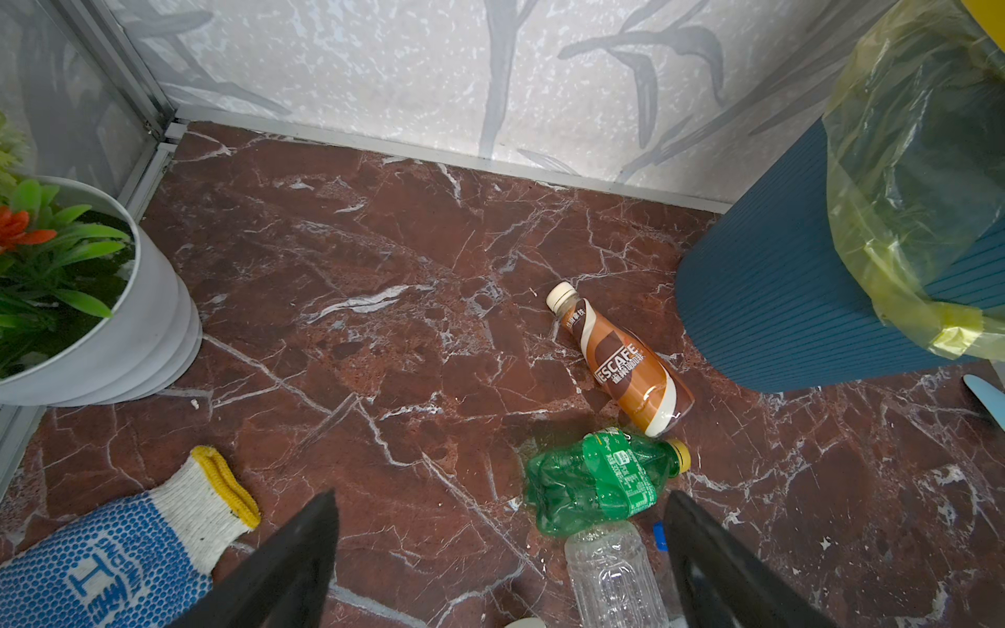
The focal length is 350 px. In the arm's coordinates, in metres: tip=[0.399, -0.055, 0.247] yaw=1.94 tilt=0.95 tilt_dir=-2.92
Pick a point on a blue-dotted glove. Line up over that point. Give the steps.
Blue-dotted glove: at (109, 565)
Going straight down, the gripper lands at: (441, 509)
Offset right in the image ~ -0.222 m
Offset up in the image ~ -0.030 m
Image right, in the arm's axes = (cos(yaw), sin(yaw)) = (cos(1.94), sin(1.94)) = (-0.361, 0.933)
Image up, in the arm's axes = (-sin(yaw), cos(yaw)) = (-0.933, -0.361)
Move = offset right * image right + offset up * image up = -0.222 * (-0.361, 0.933) + (-0.030) * (-0.933, -0.361) = (0.108, -0.196) m
Target = tip + move = (0.399, -0.055) + (0.108, -0.196) = (0.507, -0.251) m
Length of the move = sqrt(0.108**2 + (-0.196)**2) = 0.224 m
Lined up to begin with (within 0.02 m)? 0.224 >= 0.02, so no
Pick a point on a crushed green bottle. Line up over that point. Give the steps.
Crushed green bottle: at (598, 484)
Going straight down, the gripper lands at: (441, 509)
Offset right in the image ~ 0.129 m
Offset up in the image ~ 0.015 m
Image right, in the arm's axes = (cos(yaw), sin(yaw)) = (cos(1.94), sin(1.94)) = (-0.361, 0.933)
Image up, in the arm's axes = (-sin(yaw), cos(yaw)) = (-0.933, -0.361)
Move = offset right * image right + offset up * image up = 0.129 * (-0.361, 0.933) + 0.015 * (-0.933, -0.361) = (-0.061, 0.115) m
Target = tip + move = (0.399, -0.055) + (-0.061, 0.115) = (0.338, 0.060) m
Length of the move = sqrt((-0.061)**2 + 0.115**2) = 0.130 m
Lined up to begin with (within 0.02 m)? 0.130 >= 0.02, so no
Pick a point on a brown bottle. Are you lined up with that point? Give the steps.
Brown bottle: at (626, 364)
Going straight down, the gripper lands at: (441, 509)
Offset right in the image ~ 0.160 m
Offset up in the image ~ 0.111 m
Image right, in the arm's axes = (cos(yaw), sin(yaw)) = (cos(1.94), sin(1.94)) = (-0.361, 0.933)
Image up, in the arm's axes = (-sin(yaw), cos(yaw)) = (-0.933, -0.361)
Move = offset right * image right + offset up * image up = 0.160 * (-0.361, 0.933) + 0.111 * (-0.933, -0.361) = (-0.161, 0.109) m
Target = tip + move = (0.399, -0.055) + (-0.161, 0.109) = (0.238, 0.054) m
Length of the move = sqrt((-0.161)**2 + 0.109**2) = 0.194 m
Lined up (within 0.02 m)? 0.194 >= 0.02, so no
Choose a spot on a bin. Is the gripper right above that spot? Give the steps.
Bin: at (762, 304)
Going straight down, the gripper lands at: (441, 509)
Offset right in the image ~ 0.282 m
Offset up in the image ~ 0.158 m
Image right, in the arm's axes = (cos(yaw), sin(yaw)) = (cos(1.94), sin(1.94)) = (-0.361, 0.933)
Image up, in the arm's axes = (-sin(yaw), cos(yaw)) = (-0.933, -0.361)
Move = offset right * image right + offset up * image up = 0.282 * (-0.361, 0.933) + 0.158 * (-0.933, -0.361) = (-0.249, 0.206) m
Target = tip + move = (0.399, -0.055) + (-0.249, 0.206) = (0.150, 0.151) m
Length of the move = sqrt((-0.249)**2 + 0.206**2) = 0.323 m
Lined up (within 0.02 m)? 0.323 >= 0.02, so no
